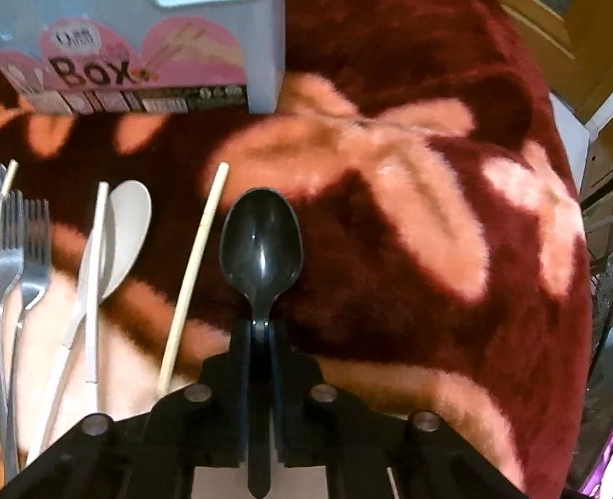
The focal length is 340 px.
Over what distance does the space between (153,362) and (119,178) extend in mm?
92

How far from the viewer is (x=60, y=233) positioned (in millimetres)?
137

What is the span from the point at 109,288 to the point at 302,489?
0.380 feet

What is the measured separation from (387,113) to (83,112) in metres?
0.19

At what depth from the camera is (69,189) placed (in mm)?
145

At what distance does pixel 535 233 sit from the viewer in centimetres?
14.6

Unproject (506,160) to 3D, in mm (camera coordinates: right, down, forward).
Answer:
(114, -48, 159)

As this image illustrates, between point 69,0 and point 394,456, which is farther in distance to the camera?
point 69,0

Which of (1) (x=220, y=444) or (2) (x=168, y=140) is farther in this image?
(2) (x=168, y=140)

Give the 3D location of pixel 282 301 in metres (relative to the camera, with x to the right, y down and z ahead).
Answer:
(-0.009, 0.020, 0.131)

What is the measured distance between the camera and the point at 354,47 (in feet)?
0.61

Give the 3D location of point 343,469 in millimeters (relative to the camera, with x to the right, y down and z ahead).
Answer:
(9, 44, 57)

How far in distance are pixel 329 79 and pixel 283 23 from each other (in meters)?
0.05

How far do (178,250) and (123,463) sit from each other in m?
0.10

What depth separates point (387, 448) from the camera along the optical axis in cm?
6.5

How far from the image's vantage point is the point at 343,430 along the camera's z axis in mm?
69

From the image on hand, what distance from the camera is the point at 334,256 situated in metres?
0.14

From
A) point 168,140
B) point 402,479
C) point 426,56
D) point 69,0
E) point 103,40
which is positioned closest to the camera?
point 402,479

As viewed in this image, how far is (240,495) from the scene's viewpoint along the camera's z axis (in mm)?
106

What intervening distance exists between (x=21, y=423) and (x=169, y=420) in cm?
12.6

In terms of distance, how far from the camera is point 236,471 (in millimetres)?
110

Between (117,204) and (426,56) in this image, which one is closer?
(117,204)

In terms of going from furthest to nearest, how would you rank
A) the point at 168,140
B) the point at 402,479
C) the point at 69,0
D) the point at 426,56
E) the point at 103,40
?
the point at 426,56
the point at 168,140
the point at 103,40
the point at 69,0
the point at 402,479
